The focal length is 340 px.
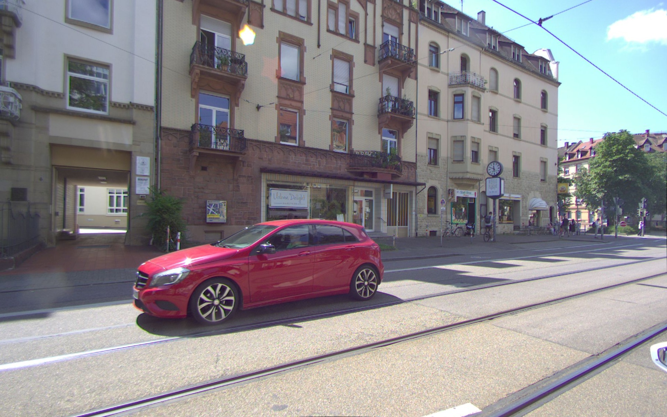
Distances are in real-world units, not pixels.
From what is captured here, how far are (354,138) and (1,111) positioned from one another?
1601cm

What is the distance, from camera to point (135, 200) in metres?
14.6

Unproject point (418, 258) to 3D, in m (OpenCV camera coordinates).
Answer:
(3.08, 1.71, 12.76)

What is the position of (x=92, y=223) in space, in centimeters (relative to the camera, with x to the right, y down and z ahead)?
(-2386, 120, 3355)

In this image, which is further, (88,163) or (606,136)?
(606,136)

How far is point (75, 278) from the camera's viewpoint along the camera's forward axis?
783cm

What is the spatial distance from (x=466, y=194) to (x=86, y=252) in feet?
82.2

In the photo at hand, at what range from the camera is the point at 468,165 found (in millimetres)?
26014

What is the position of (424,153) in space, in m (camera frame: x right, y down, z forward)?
(6.45, -4.07, 24.97)

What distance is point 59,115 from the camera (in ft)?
43.2

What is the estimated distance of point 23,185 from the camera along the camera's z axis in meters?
12.5

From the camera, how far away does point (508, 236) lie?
25.6m

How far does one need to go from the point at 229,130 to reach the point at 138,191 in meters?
5.00

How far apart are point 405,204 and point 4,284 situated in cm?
2086

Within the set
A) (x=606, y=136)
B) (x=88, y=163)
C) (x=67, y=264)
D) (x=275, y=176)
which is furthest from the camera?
(x=606, y=136)

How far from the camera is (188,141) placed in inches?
624

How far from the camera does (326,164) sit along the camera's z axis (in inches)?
797

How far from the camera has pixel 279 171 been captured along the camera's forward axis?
18478mm

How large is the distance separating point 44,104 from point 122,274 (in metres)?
9.29

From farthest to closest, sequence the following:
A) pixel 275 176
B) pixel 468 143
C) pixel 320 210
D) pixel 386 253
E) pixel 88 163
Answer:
pixel 468 143
pixel 320 210
pixel 275 176
pixel 88 163
pixel 386 253

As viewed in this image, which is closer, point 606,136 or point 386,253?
point 386,253

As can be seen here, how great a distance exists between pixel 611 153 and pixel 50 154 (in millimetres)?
57392

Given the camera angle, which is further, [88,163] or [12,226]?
[88,163]
